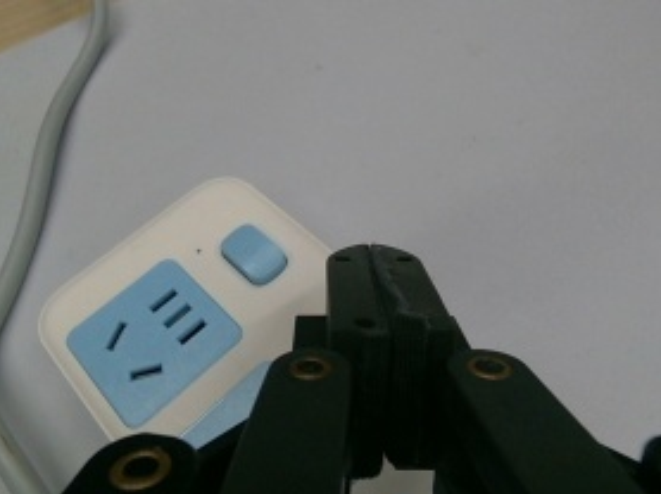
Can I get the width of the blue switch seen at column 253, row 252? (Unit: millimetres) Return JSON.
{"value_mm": 12}

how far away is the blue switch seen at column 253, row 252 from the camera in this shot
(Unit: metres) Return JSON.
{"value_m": 0.135}

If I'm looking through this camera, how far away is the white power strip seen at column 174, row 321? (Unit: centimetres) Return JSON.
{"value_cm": 12.9}

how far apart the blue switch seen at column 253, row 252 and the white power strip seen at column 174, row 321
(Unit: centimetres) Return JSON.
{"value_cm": 2.6}

